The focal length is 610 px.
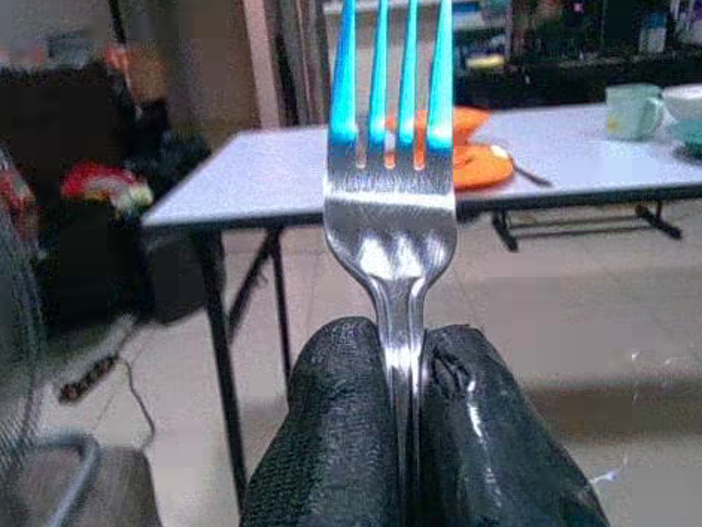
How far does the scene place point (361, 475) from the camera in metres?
0.060

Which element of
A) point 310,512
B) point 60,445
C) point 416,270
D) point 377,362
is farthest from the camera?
point 60,445

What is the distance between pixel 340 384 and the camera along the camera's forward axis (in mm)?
74

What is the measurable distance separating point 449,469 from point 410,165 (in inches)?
2.85

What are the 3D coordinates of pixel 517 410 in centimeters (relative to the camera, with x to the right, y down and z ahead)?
(1.9, 1.7, 7.0)

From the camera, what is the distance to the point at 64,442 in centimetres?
78.2

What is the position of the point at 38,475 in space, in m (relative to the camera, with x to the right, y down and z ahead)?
(-0.388, 0.263, 0.735)

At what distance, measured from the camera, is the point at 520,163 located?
2.830 ft

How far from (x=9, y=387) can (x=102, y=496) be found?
0.180 m

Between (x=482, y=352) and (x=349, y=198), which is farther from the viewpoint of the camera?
(x=349, y=198)

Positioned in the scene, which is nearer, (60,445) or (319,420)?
(319,420)

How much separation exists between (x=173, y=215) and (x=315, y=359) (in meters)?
0.762

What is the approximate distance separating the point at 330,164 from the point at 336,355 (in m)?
0.052

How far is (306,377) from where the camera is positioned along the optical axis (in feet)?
0.262

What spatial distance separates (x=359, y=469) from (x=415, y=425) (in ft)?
0.067

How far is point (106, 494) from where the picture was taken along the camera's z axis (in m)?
0.715

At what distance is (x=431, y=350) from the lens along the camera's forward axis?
8.3 cm

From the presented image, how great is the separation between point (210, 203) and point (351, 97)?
74.6 cm

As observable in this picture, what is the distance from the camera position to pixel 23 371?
25.83 inches

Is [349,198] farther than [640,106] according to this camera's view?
No

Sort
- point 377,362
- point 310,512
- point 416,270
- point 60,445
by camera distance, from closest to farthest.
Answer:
1. point 310,512
2. point 377,362
3. point 416,270
4. point 60,445

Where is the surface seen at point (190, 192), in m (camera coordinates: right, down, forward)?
(-0.237, -0.102, 0.902)

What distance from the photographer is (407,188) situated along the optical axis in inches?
4.73
